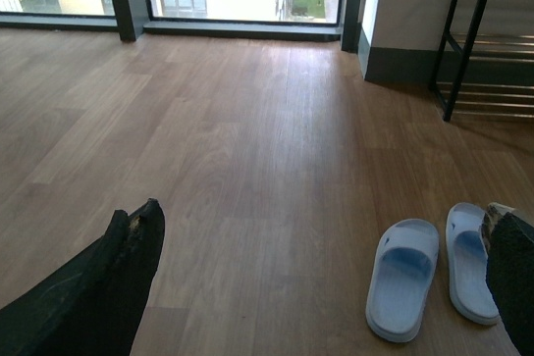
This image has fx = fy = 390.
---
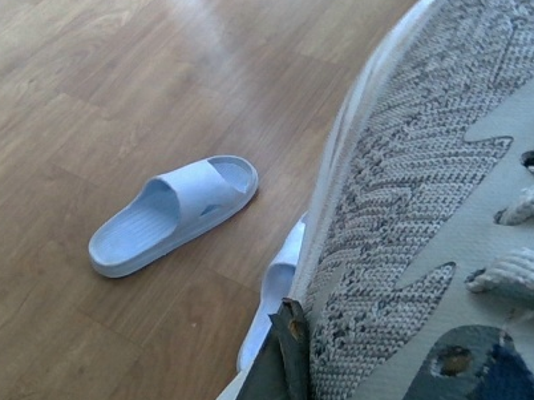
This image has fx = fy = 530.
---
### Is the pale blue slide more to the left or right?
Left.

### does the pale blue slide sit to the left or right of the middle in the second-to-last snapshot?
Right.

